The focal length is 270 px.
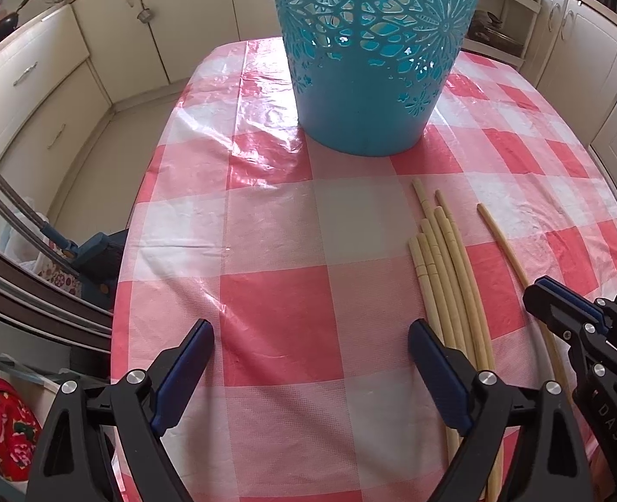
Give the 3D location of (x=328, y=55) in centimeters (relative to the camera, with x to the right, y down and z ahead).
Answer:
(1.0, -9.8, 10.7)

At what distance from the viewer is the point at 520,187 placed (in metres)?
0.16

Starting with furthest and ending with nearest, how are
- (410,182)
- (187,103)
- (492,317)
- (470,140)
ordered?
(187,103) → (470,140) → (410,182) → (492,317)

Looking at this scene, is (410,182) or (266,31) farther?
(266,31)

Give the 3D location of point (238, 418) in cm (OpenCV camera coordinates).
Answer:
(-3.1, 7.4, 9.8)

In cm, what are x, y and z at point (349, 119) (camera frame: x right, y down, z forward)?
(2.4, -7.9, 14.4)

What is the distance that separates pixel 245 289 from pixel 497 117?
286 millimetres

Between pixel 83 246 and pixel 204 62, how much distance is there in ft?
1.34

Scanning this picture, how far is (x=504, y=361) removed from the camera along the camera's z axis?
0.10 meters

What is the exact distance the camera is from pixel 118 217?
0.69 m

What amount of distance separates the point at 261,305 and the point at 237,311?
1.2 centimetres

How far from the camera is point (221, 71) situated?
23.3 cm

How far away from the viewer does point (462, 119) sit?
0.629 ft

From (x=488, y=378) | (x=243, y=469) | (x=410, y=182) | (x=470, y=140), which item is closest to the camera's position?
(x=488, y=378)

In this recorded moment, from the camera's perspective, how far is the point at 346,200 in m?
0.15

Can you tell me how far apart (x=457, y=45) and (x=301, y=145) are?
4.88 inches

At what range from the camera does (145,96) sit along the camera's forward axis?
94.9 centimetres

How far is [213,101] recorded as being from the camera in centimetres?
20.4

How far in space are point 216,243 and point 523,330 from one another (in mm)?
182

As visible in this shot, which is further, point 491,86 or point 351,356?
point 491,86

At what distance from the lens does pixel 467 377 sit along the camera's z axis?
0.07 m

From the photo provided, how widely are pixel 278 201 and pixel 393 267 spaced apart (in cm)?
7.4
